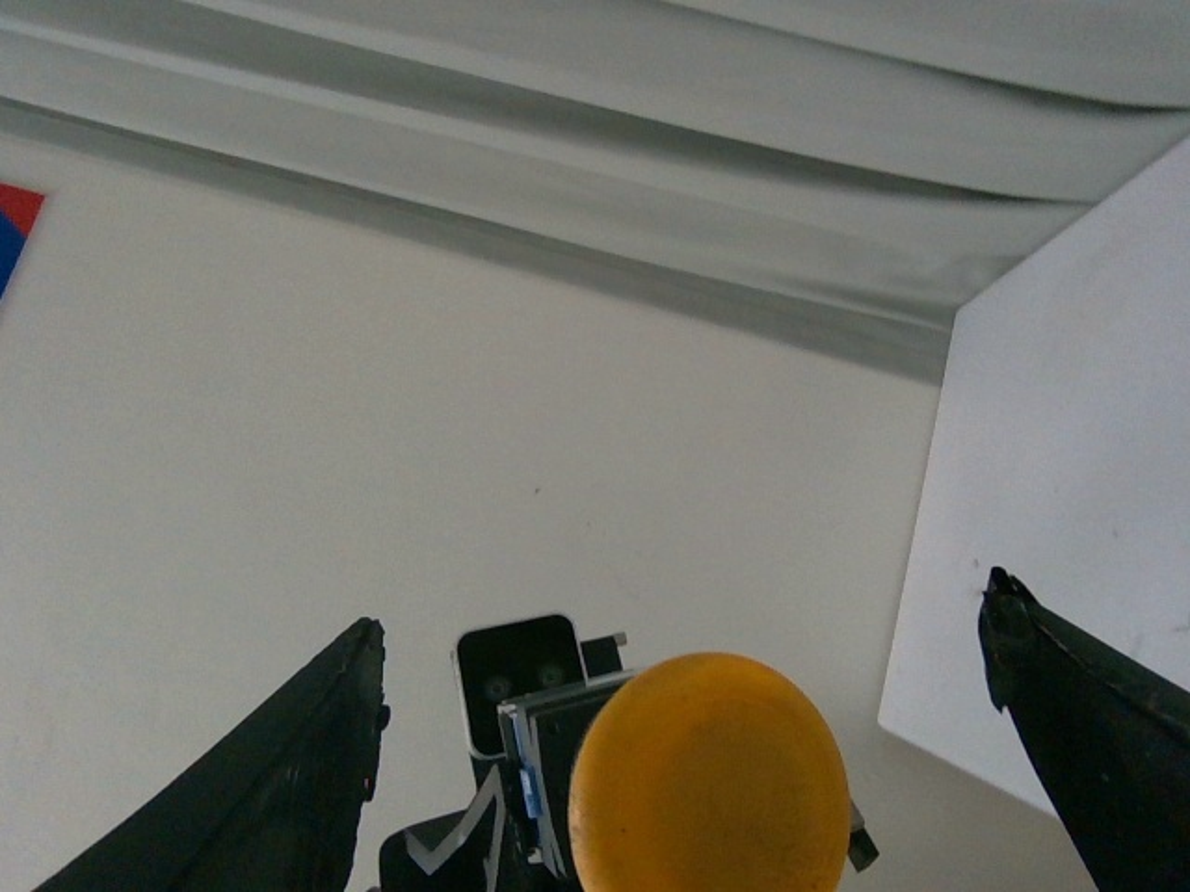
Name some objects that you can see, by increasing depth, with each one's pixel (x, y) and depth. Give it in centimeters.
orange ball: [701, 772]; 8.3 cm
white board: [1060, 458]; 57.4 cm
white curtain: [841, 175]; 59.5 cm
red and blue object: [19, 209]; 83.5 cm

